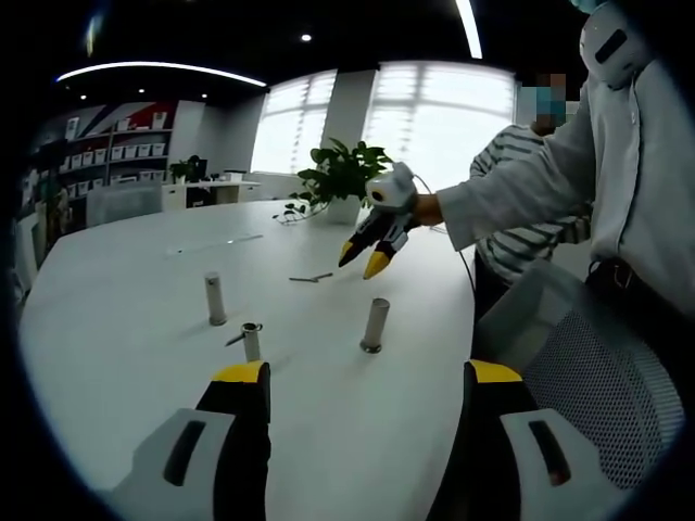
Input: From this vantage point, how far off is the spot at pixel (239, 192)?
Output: 290.1 centimeters.
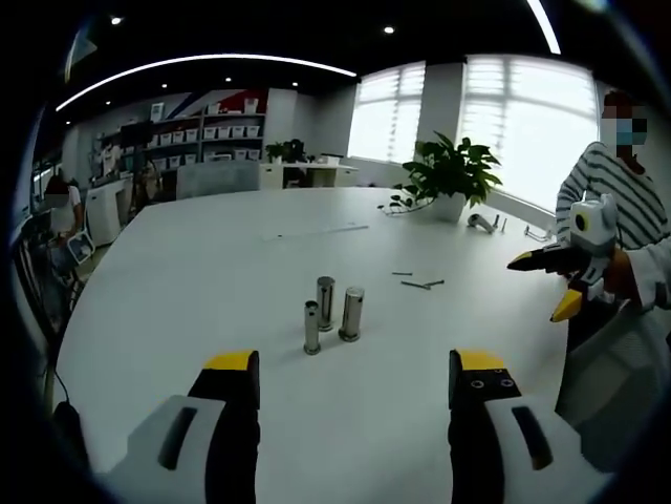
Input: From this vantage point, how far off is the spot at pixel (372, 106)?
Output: 341.9 centimeters.
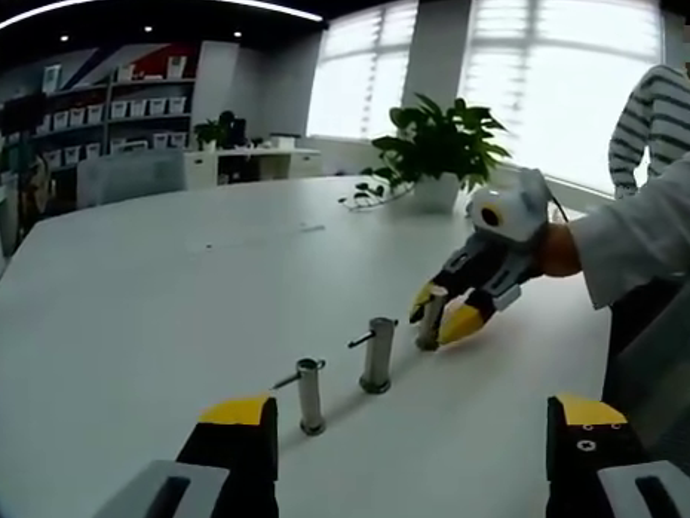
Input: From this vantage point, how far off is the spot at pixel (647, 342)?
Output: 22.1 centimeters.
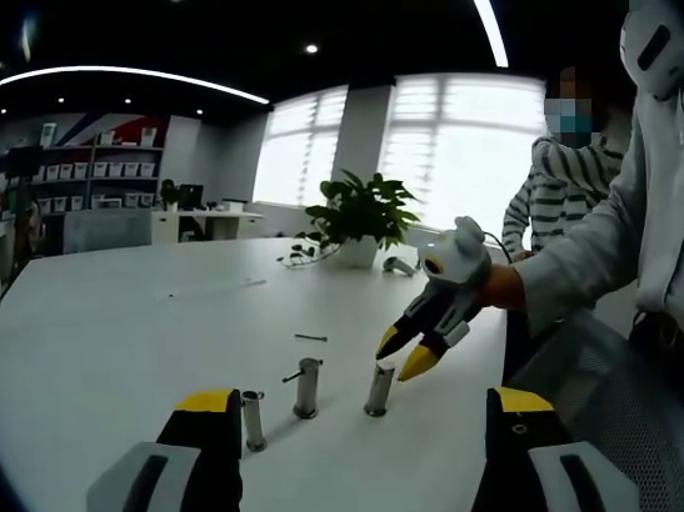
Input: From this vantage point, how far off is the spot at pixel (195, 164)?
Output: 467.3 centimeters.
